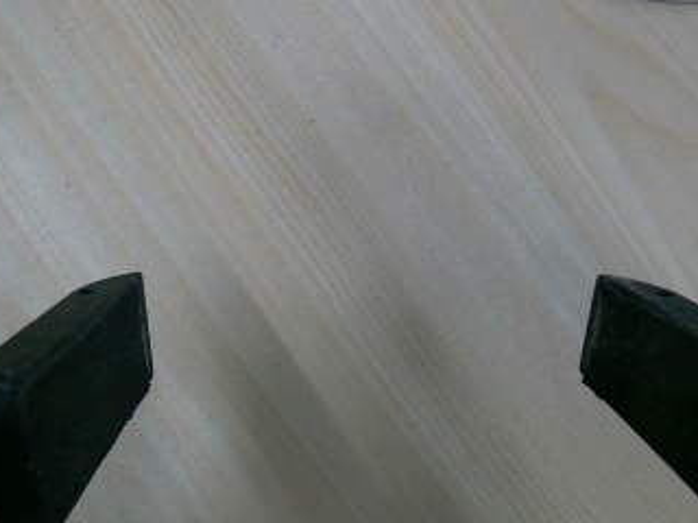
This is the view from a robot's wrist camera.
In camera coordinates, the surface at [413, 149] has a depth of 14.1 centimetres.
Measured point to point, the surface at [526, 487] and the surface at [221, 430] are 8.6 centimetres apart.
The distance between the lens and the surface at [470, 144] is 14.4 centimetres.
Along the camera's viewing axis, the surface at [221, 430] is 12.5 centimetres out.
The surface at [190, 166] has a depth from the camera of 13.2 centimetres.
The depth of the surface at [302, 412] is 12.9 centimetres.
